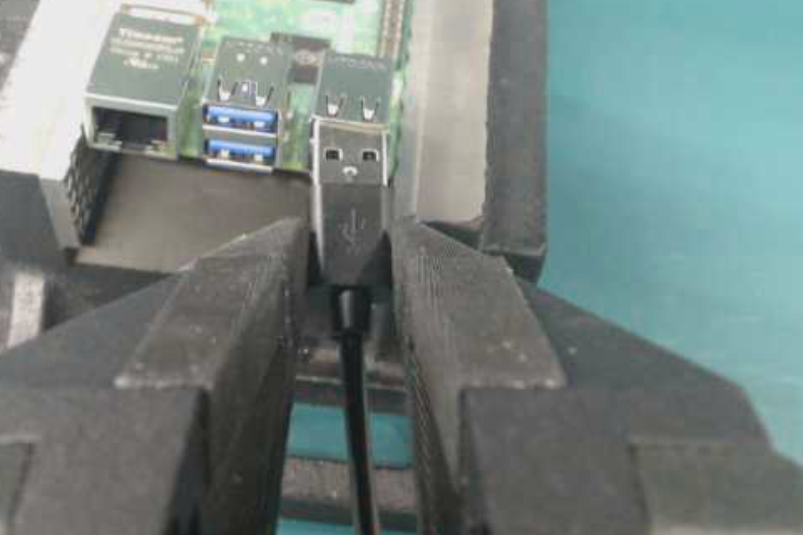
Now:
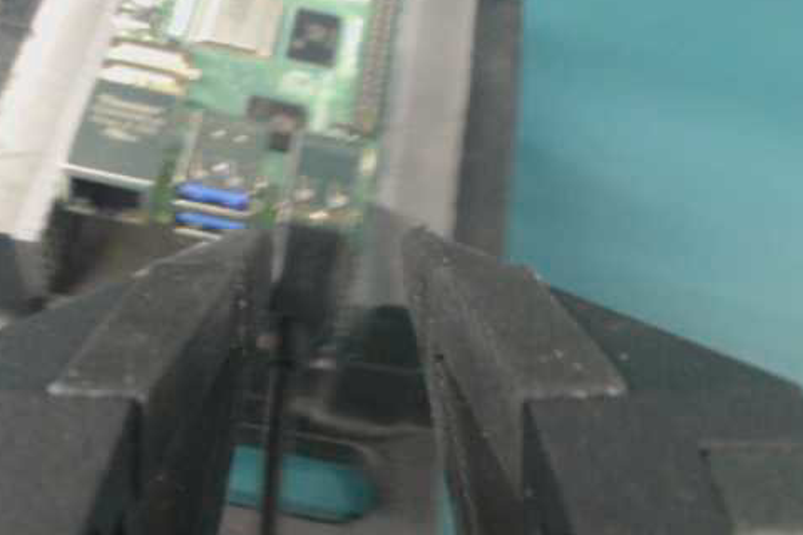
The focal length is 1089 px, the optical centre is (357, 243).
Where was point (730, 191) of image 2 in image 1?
[769, 130]
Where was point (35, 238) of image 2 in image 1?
[63, 177]
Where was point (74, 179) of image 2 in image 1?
[98, 110]
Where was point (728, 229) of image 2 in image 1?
[771, 166]
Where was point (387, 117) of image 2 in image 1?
[412, 47]
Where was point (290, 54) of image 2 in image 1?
out of view
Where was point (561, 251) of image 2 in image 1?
[600, 196]
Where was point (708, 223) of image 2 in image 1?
[749, 161]
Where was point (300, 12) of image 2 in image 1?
out of view
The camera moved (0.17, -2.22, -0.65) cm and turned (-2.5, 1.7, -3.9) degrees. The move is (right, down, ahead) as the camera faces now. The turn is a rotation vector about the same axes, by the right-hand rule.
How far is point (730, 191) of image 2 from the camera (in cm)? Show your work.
Match in image 1: (769, 130)
Lens distortion: small
Corrected for the turn = (769, 130) rotated by (2.5, -1.7, 3.9) degrees = (743, 110)
Shift in y = 110 − 191 = -81 px
Pixels from centre = 110 − 243 = -133 px
Depth = (focal length × move down − pixels from centre × move ahead) / shift = (1089 × (-2.22) − (-133) × (-0.65)) / (-81) = (-2417.58 − 86.45) / (-81) = -2504.03 / (-81) = 30.9 cm
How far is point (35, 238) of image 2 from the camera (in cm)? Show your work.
Match in image 1: (63, 177)
Lens distortion: small
Corrected for the turn = (63, 177) rotated by (2.5, -1.7, 3.9) degrees = (34, 107)
Shift in y = 107 − 238 = -131 px
Pixels from centre = 107 − 243 = -136 px
Depth = (focal length × move down − pixels from centre × move ahead) / shift = (1089 × (-2.22) − (-136) × (-0.65)) / (-131) = (-2417.58 − 88.4) / (-131) = -2505.98 / (-131) = 19.1 cm
